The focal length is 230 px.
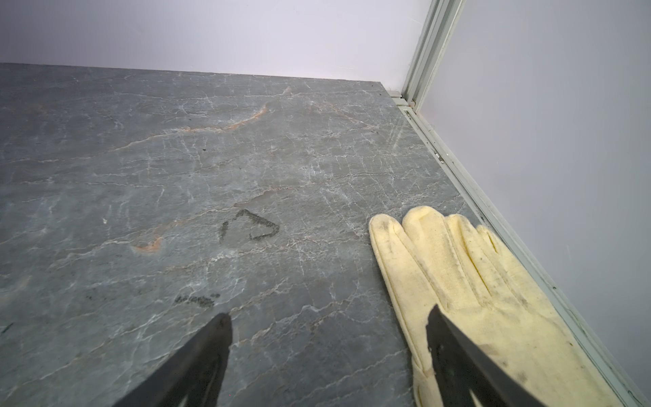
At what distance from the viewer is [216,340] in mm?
84

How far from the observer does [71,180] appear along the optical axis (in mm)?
209

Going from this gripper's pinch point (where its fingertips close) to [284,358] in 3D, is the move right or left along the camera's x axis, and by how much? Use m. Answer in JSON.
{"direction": "left", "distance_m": 0.027}

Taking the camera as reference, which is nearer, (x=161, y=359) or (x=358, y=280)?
(x=161, y=359)

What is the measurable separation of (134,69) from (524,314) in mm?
551

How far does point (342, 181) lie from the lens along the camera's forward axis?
254 mm

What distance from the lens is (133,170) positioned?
22.6cm

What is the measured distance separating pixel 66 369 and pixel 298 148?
0.780 feet

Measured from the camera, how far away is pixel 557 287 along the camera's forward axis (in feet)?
0.832

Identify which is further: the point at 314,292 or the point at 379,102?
the point at 379,102

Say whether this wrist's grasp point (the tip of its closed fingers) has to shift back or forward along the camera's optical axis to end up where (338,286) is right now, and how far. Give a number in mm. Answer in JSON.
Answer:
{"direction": "forward", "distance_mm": 84}

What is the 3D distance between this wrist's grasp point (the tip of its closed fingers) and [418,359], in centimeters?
9.1

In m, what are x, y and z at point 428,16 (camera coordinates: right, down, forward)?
(0.168, -0.285, 0.386)

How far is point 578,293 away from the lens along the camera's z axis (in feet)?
0.773

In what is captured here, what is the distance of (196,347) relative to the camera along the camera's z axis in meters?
0.074

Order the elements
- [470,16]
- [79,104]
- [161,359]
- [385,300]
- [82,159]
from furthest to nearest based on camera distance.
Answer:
[470,16] > [79,104] > [82,159] > [385,300] > [161,359]

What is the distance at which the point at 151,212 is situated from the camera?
0.650ft

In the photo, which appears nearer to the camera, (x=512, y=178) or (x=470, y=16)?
(x=512, y=178)

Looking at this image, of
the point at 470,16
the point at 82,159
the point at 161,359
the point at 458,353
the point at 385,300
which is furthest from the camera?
the point at 470,16

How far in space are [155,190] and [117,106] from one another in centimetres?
16.2

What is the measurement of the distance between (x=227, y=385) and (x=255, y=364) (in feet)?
0.056

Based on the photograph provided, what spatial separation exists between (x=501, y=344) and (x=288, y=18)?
443 millimetres

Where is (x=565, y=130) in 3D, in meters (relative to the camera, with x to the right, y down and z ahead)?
(0.248, -0.064, 0.239)

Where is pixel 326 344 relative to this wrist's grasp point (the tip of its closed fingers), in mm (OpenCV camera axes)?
(-1, 42, 59)

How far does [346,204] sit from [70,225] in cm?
23.0

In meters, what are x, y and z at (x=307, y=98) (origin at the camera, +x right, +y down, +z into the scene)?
(-0.034, -0.147, 0.365)

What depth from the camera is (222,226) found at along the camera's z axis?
19.9cm
